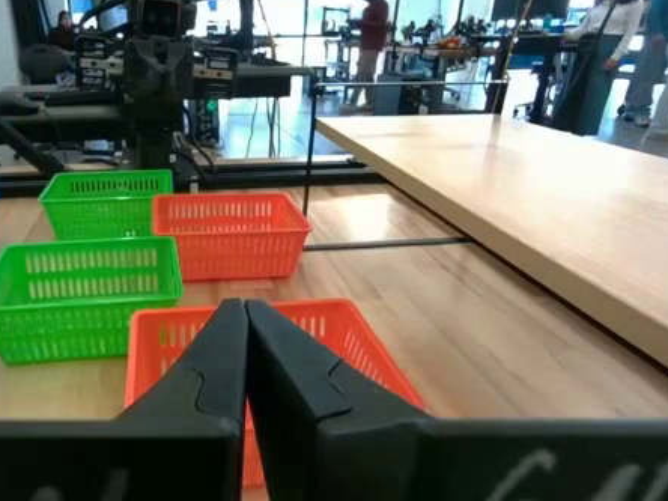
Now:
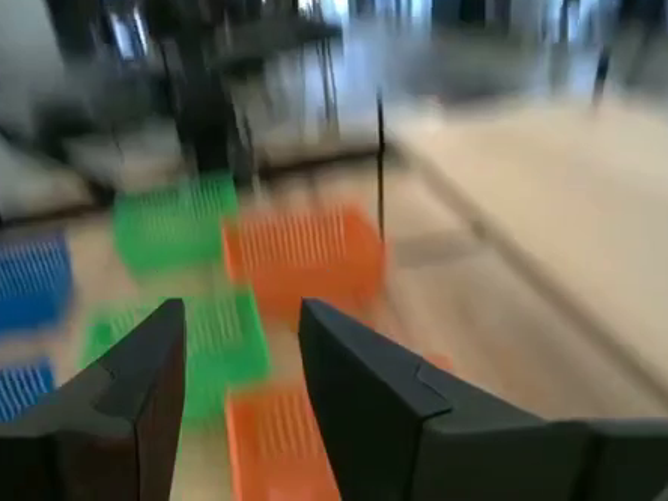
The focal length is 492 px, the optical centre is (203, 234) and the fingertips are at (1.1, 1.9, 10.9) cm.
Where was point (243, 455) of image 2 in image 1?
[142, 356]
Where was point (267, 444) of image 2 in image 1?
[166, 345]
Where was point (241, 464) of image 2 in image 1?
[138, 363]
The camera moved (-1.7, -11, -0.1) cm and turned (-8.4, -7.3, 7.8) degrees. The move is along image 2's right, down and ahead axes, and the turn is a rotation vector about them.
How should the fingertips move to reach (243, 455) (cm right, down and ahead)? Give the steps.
Match in image 1: (142, 356)
Lens distortion: small
Without the rotation = (142, 356) rotated by (8.4, 7.3, -7.8) degrees = (217, 284)
Disparity in y = 284 - 455 = -171 px
Pixels from centre = 284 - 234 = 50 px
Depth = (focal length * move down - pixels from centre * move ahead) / disparity = (492 * (-11) - 50 * (-0.1)) / (-171) = (-5412 - (-5)) / (-171) = -5407 / (-171) = 31.6 cm
Right of the camera = (x - centre x) * depth / focal length = (243 - 203) * 31.6 / 492 = 2.6 cm
Down from the camera = (y - centre y) * depth / focal length = (455 - 234) * 31.6 / 492 = 14.2 cm
Offset = (right, down, depth) - fingertips = (2.6, 14.2, 31.6) - (1.1, 1.9, 10.9) = (1.5, 12.3, 20.7) cm
Is that point where the fingertips would close? no
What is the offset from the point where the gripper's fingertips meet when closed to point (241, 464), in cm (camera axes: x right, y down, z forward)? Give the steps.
Match in image 1: (138, 363)
Lens distortion: small
Without the rotation = (138, 363) rotated by (8.4, 7.3, -7.8) degrees = (215, 291)
Disparity in y = 291 - 464 = -173 px
Pixels from centre = 291 - 234 = 57 px
Depth = (focal length * move down - pixels from centre * move ahead) / disparity = (492 * (-11) - 57 * (-0.1)) / (-173) = (-5412 - (-5.7)) / (-173) = -5406.3 / (-173) = 31.3 cm
Right of the camera = (x - centre x) * depth / focal length = (241 - 203) * 31.3 / 492 = 2.4 cm
Down from the camera = (y - centre y) * depth / focal length = (464 - 234) * 31.3 / 492 = 14.6 cm
Offset = (right, down, depth) - fingertips = (2.4, 14.6, 31.3) - (1.1, 1.9, 10.9) = (1.3, 12.7, 20.4) cm
Is that point where the fingertips would close? no
